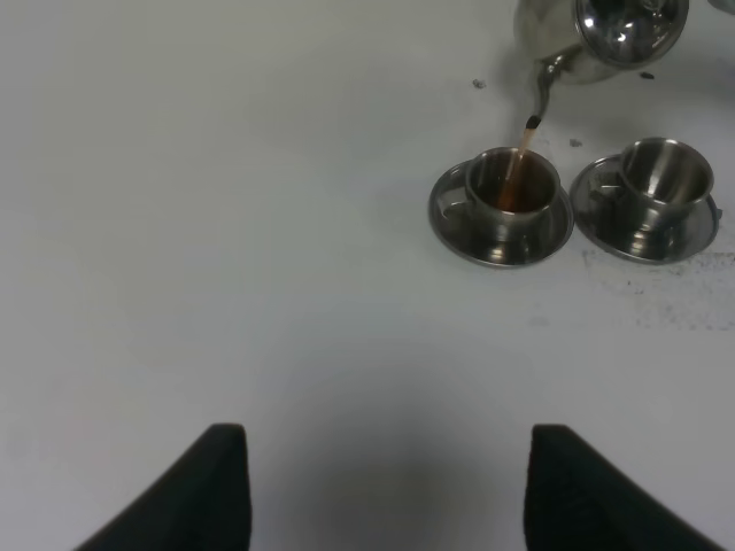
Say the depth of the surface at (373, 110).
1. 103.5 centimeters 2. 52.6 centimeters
2. 52.6 centimeters
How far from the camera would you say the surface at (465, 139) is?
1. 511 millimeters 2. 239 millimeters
1. 511 millimeters
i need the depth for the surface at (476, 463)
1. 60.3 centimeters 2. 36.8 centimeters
2. 36.8 centimeters
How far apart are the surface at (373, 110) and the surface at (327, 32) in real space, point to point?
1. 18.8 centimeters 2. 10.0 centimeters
2. 10.0 centimeters
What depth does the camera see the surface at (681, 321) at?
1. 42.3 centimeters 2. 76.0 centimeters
1. 42.3 centimeters
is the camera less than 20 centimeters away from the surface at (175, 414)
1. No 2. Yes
1. No
